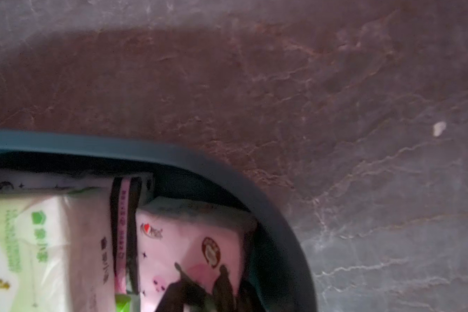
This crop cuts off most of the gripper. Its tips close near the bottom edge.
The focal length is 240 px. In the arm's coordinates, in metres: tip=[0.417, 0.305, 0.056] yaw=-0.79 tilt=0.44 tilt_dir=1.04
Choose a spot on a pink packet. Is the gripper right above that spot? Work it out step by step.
Pink packet: at (193, 240)
Going straight down, the gripper lands at: (206, 296)
Error right in the picture ≈ -0.004 m
Error up in the picture ≈ 0.024 m
Picture right, in the arm's axes = (cos(yaw), sin(yaw)) = (cos(-0.79), sin(-0.79)) = (0.704, -0.710)
Picture up, in the arm's axes = (-sin(yaw), cos(yaw)) = (0.710, 0.704)
Move = error right × picture right + error up × picture up = -0.004 × (0.704, -0.710) + 0.024 × (0.710, 0.704) = (0.014, 0.020) m
Goal = tip + move = (0.417, 0.305) + (0.014, 0.020) = (0.431, 0.325) m
Length of the move = √(0.014² + 0.020²) = 0.024 m
Lined up (within 0.02 m)? 0.024 ≥ 0.02, so no
